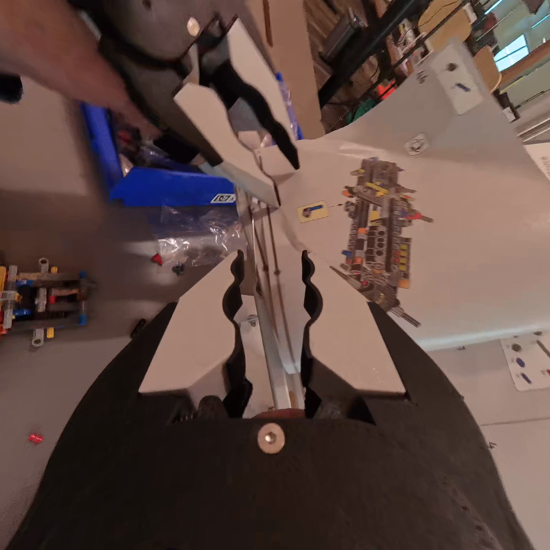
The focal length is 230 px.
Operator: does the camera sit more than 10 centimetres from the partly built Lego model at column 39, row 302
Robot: yes
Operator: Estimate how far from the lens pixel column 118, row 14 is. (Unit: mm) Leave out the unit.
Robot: 105
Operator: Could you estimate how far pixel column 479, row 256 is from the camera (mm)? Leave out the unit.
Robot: 148
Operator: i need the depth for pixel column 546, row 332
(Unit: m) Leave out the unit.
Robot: 0.162
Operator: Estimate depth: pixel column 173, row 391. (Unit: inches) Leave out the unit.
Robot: 2.4
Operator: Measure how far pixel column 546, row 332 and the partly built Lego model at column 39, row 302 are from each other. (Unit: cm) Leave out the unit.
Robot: 42.1
